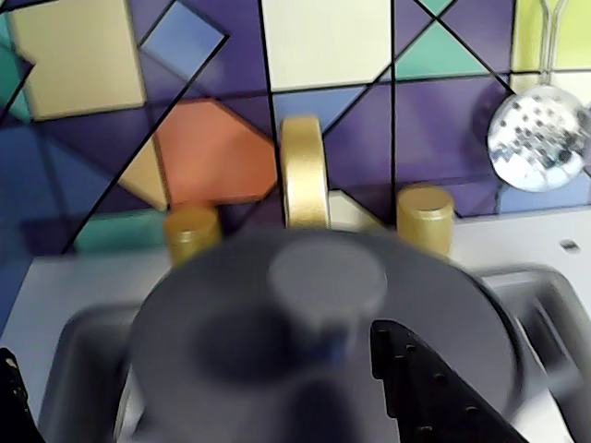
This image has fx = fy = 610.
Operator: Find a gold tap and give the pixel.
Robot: (304, 175)
